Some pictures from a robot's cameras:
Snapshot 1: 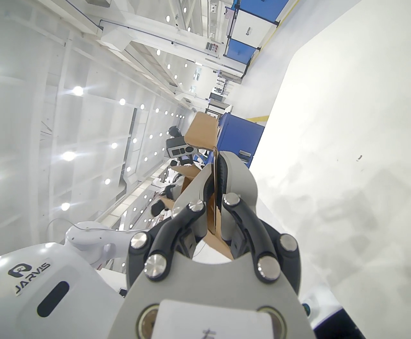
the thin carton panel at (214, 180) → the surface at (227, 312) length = 7.8 cm.
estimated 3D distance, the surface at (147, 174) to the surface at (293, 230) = 708.5 cm.
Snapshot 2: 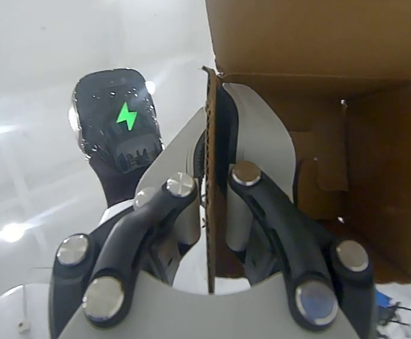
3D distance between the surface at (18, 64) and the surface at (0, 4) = 77.9 cm.
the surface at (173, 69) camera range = 459.8 cm.
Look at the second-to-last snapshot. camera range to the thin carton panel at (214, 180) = 11.6 cm.
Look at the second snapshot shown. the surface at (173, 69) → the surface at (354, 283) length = 485.3 cm.
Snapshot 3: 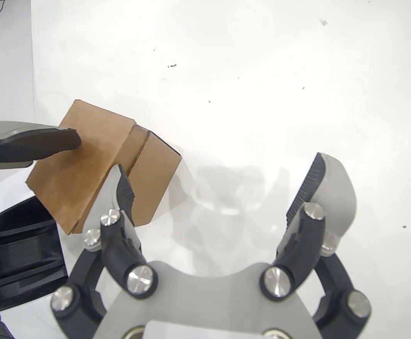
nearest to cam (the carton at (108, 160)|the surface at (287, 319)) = The surface at (287, 319).
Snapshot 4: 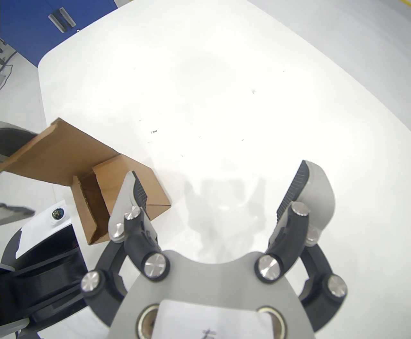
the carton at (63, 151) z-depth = 13.1 cm.
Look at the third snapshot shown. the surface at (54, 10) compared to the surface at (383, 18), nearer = The surface at (383, 18).
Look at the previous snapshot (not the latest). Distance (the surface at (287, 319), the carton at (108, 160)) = 11.8 cm.
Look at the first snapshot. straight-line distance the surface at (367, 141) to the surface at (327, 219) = 15.0 cm.
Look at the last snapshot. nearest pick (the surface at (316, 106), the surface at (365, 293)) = The surface at (365, 293).
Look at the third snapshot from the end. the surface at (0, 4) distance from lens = 313.6 cm.
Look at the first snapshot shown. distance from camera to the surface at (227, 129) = 132.8 cm.
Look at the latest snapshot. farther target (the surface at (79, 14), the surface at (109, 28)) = The surface at (79, 14).
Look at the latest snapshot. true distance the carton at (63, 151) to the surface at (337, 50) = 180.7 cm.
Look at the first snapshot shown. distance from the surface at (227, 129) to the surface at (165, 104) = 618.7 cm.
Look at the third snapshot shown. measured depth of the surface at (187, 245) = 19.4 cm.
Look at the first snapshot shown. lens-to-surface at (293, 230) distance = 34.1 cm.
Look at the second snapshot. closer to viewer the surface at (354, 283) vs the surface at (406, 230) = The surface at (354, 283).
